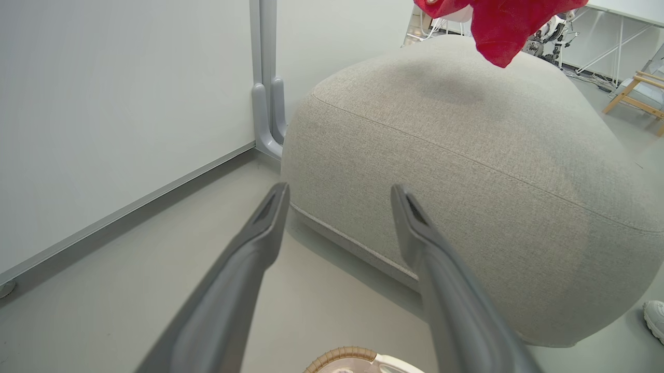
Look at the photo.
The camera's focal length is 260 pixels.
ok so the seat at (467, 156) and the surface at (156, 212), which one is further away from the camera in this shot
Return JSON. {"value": "surface at (156, 212)"}
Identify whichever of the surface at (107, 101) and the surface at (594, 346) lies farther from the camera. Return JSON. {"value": "surface at (594, 346)"}
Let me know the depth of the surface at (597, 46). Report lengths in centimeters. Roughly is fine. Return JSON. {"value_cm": 265}
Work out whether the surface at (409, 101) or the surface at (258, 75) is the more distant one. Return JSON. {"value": "surface at (258, 75)"}
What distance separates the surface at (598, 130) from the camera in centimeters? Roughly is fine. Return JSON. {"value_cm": 37}
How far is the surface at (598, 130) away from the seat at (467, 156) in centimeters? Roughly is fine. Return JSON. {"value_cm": 26}
